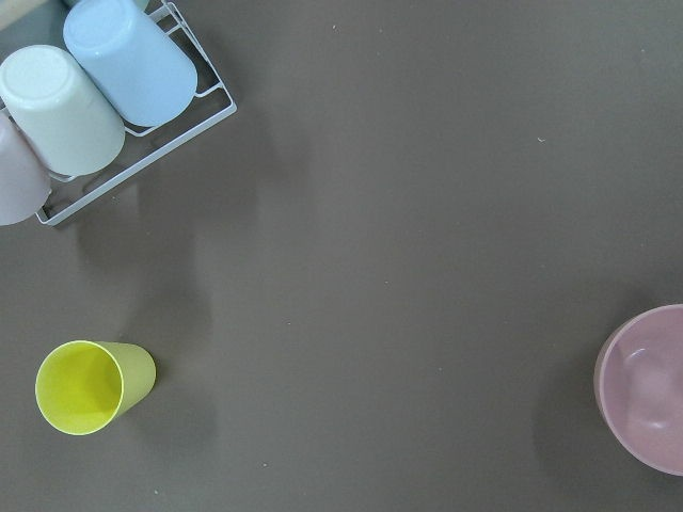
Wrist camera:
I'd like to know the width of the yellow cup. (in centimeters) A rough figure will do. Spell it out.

Ten centimetres

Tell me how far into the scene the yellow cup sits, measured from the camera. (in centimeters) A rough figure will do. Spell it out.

Forty-five centimetres

